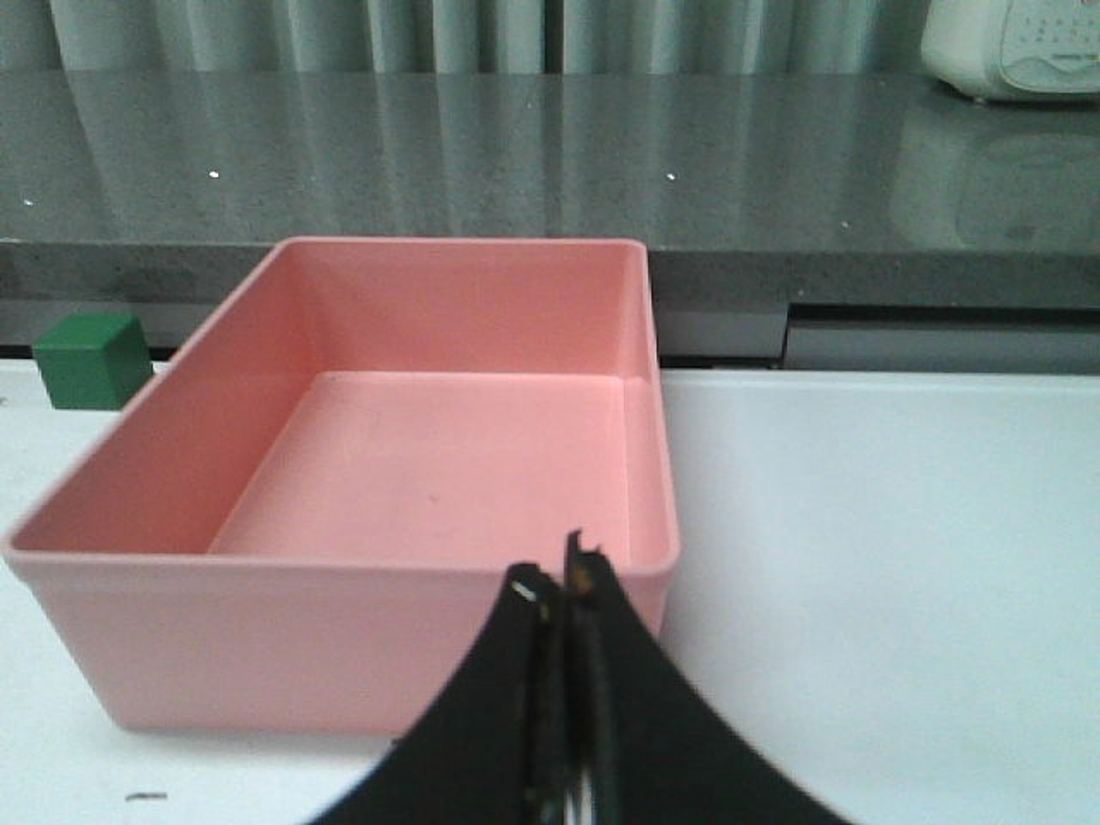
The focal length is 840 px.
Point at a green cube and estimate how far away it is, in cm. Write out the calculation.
Location: (93, 356)
Edges: (91, 313), (91, 408)
Size in the image = 408 - 313 = 95 px
True size ≈ 6.5 cm
Distance from the camera = focal length × true size / size in the image = 840 × 6.5 / 95 = 57.5 cm
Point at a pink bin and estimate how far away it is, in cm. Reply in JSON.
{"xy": [396, 420], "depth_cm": 55.0}
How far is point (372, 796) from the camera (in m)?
0.065
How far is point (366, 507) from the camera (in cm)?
47.3
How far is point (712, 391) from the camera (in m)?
0.583
